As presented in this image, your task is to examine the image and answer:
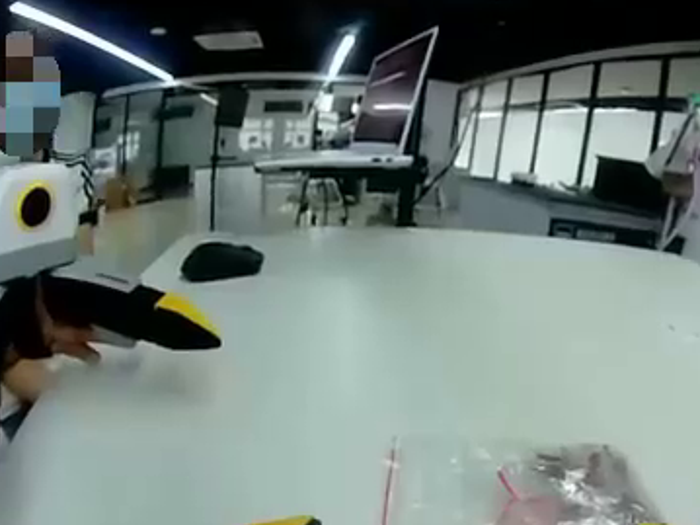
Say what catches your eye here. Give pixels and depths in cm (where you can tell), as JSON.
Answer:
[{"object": "desk", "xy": [459, 350], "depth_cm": 31.7}, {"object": "white table", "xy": [400, 338], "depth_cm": 33.7}, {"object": "clear resealable bag", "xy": [517, 516]}]

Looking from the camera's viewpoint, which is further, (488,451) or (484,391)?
(484,391)

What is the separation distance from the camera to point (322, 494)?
171mm

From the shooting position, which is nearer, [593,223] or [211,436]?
[211,436]

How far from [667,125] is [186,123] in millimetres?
5613

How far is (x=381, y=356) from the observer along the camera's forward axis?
0.305 m

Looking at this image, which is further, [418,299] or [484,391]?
[418,299]

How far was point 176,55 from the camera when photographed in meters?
4.653

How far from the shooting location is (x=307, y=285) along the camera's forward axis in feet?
1.515

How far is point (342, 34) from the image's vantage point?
460.7 cm

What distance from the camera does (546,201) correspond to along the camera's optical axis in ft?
7.607

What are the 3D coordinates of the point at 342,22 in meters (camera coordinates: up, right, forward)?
(2.851, -0.285, 4.334)

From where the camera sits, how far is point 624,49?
3.087 metres

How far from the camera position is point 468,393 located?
0.834 ft

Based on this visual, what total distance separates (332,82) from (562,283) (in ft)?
17.831

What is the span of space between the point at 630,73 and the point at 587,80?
2.060ft

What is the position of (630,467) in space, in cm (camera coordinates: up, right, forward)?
(-11.2, 15.3, 16.9)

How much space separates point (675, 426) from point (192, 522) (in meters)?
0.304
